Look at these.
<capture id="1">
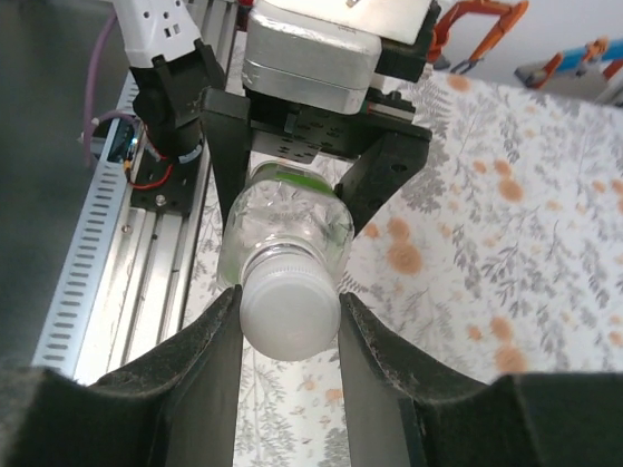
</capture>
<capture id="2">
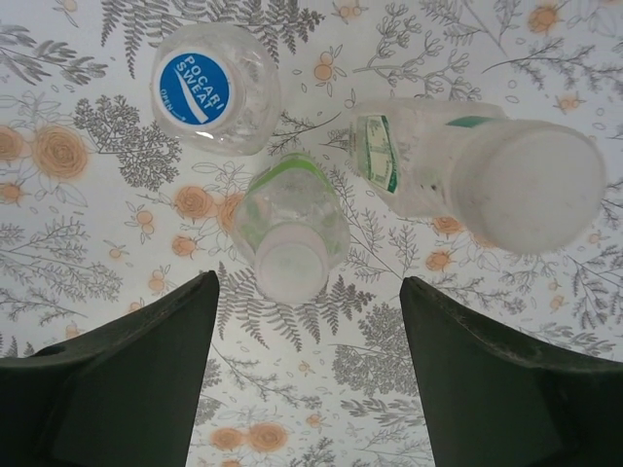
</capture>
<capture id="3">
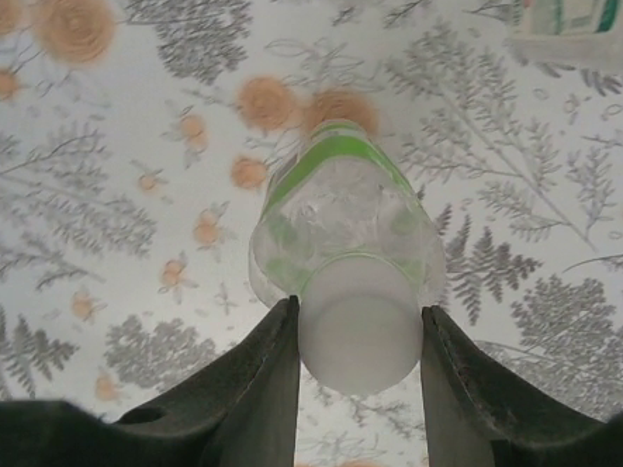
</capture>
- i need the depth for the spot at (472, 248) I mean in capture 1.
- Approx. 0.58 m
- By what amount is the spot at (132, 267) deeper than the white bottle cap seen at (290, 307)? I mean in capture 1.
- Approx. 0.33 m
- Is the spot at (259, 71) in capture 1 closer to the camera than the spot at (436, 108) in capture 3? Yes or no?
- Yes
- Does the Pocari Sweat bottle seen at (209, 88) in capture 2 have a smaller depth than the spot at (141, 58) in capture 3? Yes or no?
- Yes
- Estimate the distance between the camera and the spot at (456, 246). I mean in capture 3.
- Approx. 0.31 m
